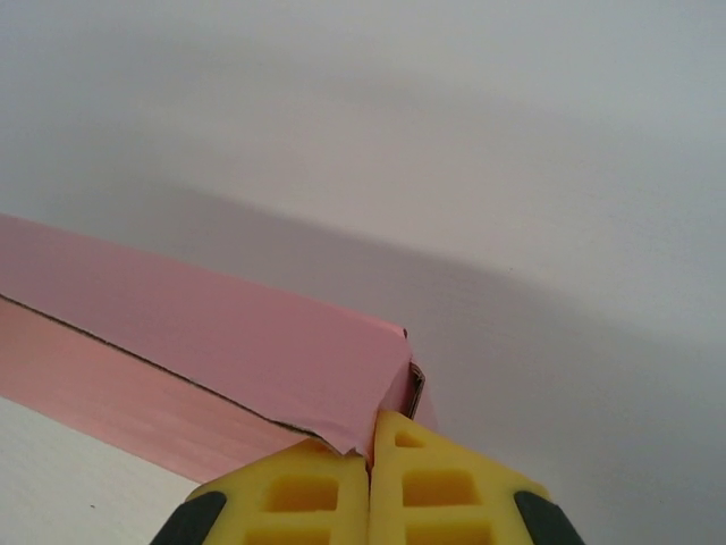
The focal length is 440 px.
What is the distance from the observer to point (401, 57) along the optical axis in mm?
265

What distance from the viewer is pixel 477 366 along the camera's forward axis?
0.19m

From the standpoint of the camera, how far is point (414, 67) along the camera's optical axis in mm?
259

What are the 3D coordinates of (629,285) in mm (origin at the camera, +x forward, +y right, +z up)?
(186, 112, -6)

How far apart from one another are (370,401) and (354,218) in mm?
151

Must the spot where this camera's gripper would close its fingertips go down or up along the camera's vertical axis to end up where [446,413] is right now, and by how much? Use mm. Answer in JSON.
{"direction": "down", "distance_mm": 22}

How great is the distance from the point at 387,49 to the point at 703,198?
0.19 m

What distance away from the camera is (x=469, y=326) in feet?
0.63

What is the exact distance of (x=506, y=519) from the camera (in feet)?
0.19

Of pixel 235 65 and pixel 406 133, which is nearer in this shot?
pixel 406 133

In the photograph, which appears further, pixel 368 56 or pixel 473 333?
pixel 368 56

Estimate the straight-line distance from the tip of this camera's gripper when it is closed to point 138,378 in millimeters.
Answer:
52

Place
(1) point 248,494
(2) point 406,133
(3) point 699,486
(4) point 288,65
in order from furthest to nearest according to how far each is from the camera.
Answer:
1. (4) point 288,65
2. (2) point 406,133
3. (3) point 699,486
4. (1) point 248,494

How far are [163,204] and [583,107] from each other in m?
0.23

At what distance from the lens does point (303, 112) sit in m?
0.26

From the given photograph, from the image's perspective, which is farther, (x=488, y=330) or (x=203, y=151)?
(x=203, y=151)

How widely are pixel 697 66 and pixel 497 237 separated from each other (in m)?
0.14

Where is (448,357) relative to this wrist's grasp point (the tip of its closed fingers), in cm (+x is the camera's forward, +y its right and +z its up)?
(9.6, 3.5, -0.1)

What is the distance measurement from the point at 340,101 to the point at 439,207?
9.4cm

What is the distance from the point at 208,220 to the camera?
0.24 meters

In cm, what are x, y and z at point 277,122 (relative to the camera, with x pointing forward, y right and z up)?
(26.4, -5.2, 9.0)

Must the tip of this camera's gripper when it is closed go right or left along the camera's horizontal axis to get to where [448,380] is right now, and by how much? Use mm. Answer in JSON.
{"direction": "right", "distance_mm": 34}

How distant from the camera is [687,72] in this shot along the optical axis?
22.2cm

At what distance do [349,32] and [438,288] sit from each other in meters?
0.18

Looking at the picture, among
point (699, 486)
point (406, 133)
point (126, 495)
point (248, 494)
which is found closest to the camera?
point (248, 494)

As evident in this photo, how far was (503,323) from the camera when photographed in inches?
7.52

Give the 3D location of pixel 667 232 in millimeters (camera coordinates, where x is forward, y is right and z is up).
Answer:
(192, 132, 17)
